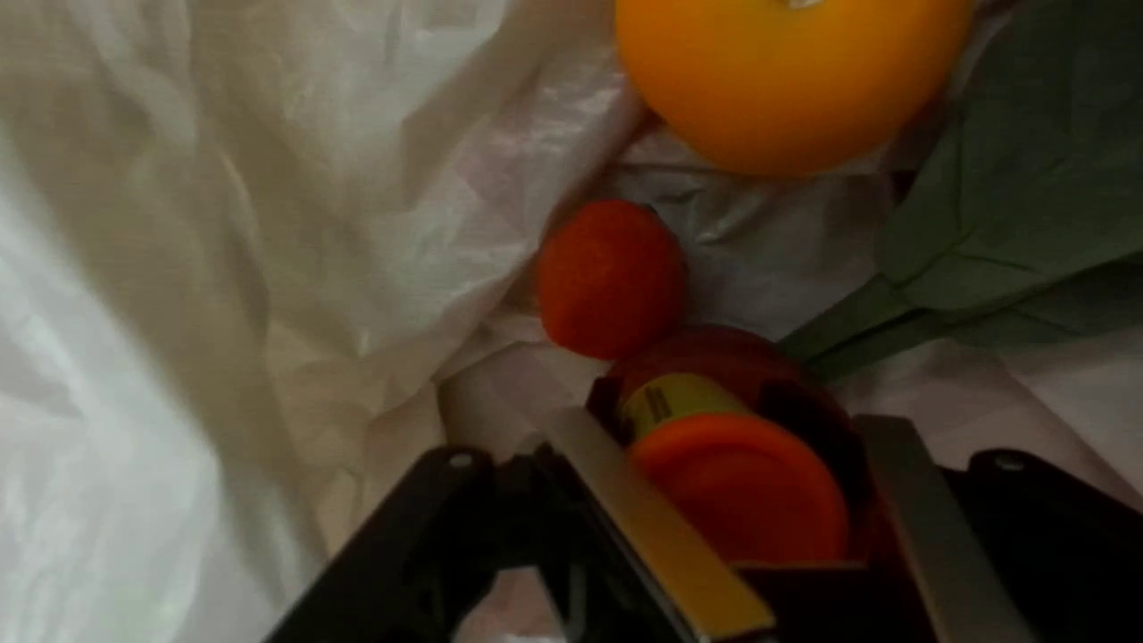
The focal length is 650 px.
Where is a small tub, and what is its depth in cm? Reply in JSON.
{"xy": [740, 487], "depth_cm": 10.8}
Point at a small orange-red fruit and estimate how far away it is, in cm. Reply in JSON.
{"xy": [611, 278], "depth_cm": 18.8}
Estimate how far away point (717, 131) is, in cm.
15.6
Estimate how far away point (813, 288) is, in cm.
20.4
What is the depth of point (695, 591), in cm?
7.6
